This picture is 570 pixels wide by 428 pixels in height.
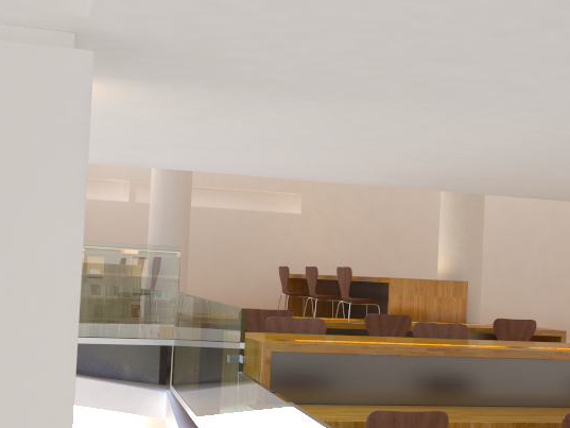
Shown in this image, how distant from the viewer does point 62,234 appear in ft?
3.81

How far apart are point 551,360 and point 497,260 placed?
256 inches

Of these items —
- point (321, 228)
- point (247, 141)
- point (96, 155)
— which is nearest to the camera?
point (247, 141)

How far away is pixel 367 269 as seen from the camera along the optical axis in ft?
40.2

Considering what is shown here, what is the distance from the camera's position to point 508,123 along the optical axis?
1.73 metres

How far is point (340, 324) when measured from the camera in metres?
7.41

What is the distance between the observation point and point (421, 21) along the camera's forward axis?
3.57ft

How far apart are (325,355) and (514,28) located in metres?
3.88

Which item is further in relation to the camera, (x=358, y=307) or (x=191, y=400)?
(x=358, y=307)

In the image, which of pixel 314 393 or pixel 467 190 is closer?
pixel 467 190

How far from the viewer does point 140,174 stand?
1145cm

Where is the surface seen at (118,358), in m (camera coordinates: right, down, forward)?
(-1.40, 1.21, 7.85)

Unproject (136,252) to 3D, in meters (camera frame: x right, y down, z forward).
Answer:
(-1.22, 0.31, 7.70)

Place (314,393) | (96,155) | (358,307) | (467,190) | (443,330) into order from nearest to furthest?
(96,155), (467,190), (314,393), (443,330), (358,307)

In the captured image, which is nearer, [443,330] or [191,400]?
[443,330]

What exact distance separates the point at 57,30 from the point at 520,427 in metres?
3.87

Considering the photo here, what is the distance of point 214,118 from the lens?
183cm

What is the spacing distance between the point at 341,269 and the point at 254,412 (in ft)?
15.7

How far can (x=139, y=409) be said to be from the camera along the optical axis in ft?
25.0

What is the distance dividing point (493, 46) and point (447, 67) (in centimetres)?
13

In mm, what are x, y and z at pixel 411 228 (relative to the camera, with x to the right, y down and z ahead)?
(1665, 198, 12458)

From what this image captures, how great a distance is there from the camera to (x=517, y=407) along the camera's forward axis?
16.9ft

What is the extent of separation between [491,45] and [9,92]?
1.96ft
